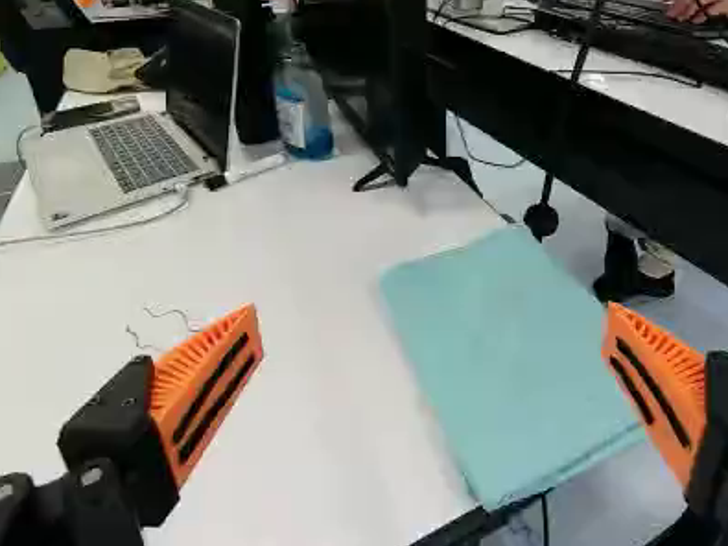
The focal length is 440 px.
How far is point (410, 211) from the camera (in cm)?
58.2
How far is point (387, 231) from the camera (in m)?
0.54
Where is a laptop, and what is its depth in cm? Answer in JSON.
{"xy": [104, 166], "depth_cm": 65.3}
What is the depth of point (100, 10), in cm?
175.7
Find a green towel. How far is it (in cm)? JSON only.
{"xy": [502, 332], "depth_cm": 39.7}
